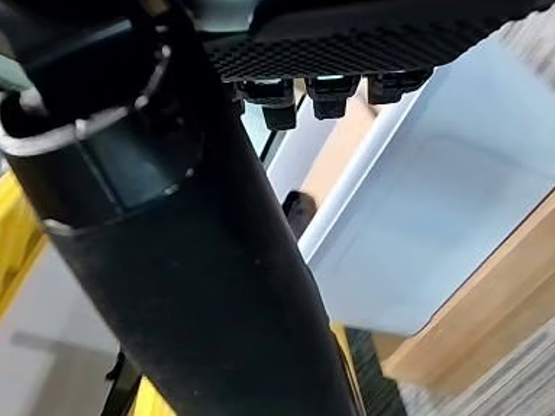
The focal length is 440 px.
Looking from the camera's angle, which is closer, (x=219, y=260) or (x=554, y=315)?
(x=219, y=260)

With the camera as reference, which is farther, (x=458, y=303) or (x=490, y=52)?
(x=458, y=303)

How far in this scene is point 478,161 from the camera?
566 millimetres

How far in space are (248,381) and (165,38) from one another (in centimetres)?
5.6

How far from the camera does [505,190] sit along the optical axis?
0.60 metres

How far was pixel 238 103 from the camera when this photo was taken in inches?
4.60

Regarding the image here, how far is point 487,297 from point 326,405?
0.70 metres

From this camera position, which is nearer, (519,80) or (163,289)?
(163,289)

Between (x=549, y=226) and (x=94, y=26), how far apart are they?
71.6 centimetres

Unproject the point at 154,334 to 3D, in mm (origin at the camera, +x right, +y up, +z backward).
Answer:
(-20, -20, -69)

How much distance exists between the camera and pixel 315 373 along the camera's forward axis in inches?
3.19

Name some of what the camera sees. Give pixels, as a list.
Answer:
- box (464, 194)

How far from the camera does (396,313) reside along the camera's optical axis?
27.70 inches

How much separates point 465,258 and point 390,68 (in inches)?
25.32

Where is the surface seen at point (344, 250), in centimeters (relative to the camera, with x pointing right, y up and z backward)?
(9.4, -5.9, -60.7)

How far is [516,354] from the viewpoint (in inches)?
31.25

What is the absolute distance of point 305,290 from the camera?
3.06 inches

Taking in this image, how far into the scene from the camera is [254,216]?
68mm
